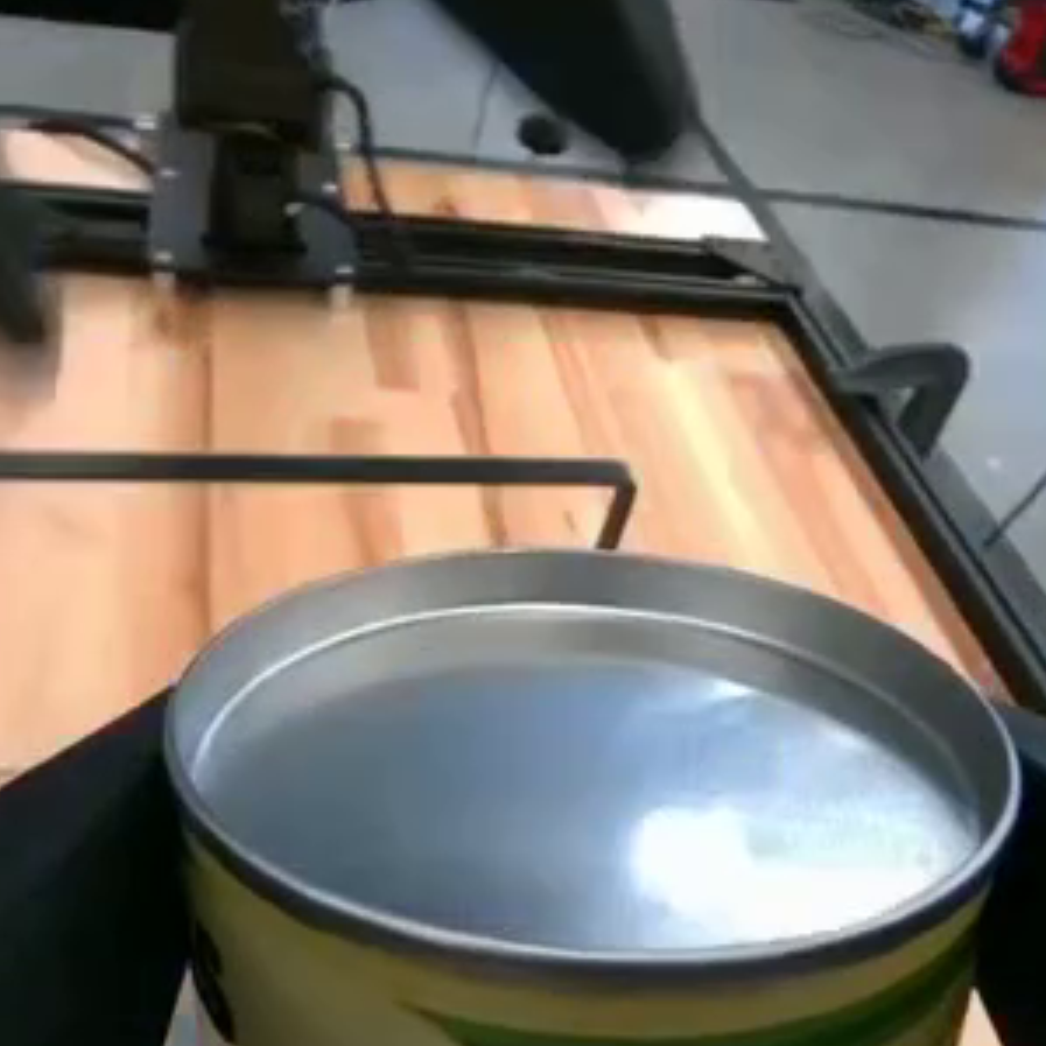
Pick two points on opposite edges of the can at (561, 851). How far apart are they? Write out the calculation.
Actual span ≈ 5.8 cm
Endpoints: (187, 851), (1002, 851)
Span in the image = 1002 - 187 = 815 px
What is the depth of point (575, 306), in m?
0.757
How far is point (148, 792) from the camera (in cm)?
8.5
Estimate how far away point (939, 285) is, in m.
2.747
